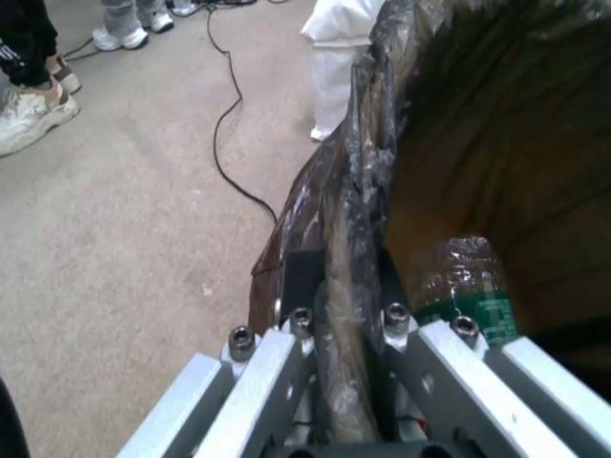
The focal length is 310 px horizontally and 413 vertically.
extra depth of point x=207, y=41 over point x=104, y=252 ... 71.4 centimetres
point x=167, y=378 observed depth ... 55.1 centimetres
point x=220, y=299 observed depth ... 64.0 centimetres
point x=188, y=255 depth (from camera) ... 71.2 centimetres
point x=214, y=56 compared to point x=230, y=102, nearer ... point x=230, y=102
